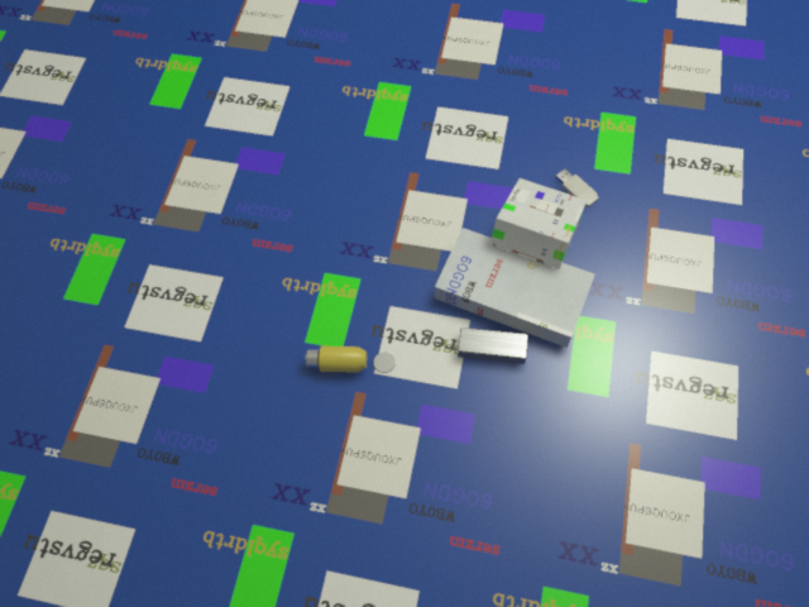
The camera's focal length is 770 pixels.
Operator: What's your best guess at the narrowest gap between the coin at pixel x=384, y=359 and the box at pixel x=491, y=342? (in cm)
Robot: ~5.6 cm
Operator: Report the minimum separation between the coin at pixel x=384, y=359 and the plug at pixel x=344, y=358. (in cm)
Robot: ~0.6 cm
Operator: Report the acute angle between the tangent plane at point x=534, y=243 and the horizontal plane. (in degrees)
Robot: ~67 deg
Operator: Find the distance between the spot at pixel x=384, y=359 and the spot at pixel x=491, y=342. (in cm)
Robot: ~9.5 cm
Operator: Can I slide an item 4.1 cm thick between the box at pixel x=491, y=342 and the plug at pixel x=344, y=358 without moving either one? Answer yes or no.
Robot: Yes
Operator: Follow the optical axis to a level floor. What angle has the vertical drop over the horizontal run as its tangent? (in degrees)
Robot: ~64 deg
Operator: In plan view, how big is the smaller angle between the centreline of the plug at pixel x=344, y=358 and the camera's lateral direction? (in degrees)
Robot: ~2 deg
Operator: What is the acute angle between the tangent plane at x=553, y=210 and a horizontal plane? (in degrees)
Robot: ~23 deg
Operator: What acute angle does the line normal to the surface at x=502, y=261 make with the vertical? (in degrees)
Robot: ~0 deg
